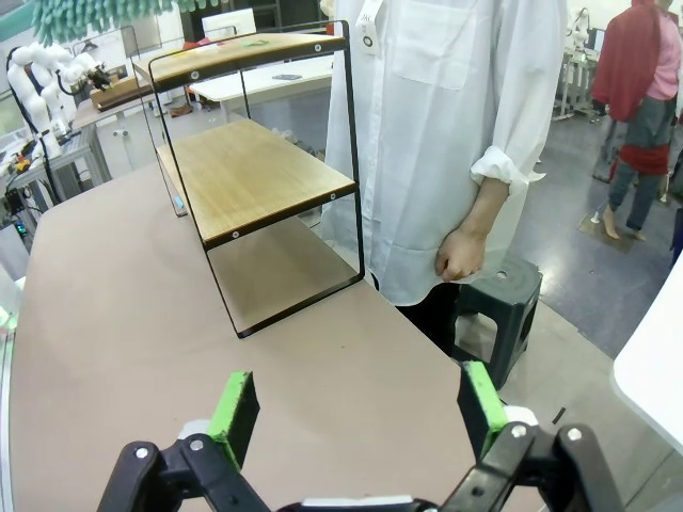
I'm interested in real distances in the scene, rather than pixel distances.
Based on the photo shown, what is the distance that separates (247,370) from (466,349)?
1105mm

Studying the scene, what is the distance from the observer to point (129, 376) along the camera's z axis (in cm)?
45.7

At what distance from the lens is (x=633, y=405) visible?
1.182 ft

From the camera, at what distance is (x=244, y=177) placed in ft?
1.70

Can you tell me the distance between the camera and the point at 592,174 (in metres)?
2.54

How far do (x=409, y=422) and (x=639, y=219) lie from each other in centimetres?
229.3

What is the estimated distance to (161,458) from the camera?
86 mm

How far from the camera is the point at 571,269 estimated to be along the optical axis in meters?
1.74

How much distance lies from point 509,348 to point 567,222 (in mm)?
1306

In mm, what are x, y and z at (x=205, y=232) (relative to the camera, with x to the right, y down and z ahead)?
(-155, -37, 415)

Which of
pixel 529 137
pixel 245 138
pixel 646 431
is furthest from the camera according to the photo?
pixel 646 431

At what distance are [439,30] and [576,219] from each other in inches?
81.68

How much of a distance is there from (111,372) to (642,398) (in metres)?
0.71

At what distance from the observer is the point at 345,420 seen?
400 millimetres

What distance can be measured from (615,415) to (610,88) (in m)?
1.62

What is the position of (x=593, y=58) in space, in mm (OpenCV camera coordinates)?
(2712, -2230, 3093)

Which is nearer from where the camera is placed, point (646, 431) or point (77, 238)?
point (77, 238)

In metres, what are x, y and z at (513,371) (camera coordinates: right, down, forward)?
(0.648, 0.406, 1.323)

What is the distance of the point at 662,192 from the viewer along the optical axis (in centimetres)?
215.5

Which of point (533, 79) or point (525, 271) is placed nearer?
point (533, 79)

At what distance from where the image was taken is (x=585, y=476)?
0.07m

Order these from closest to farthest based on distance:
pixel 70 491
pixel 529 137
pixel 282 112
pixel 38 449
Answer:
pixel 70 491
pixel 38 449
pixel 529 137
pixel 282 112

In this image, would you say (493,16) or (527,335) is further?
(527,335)
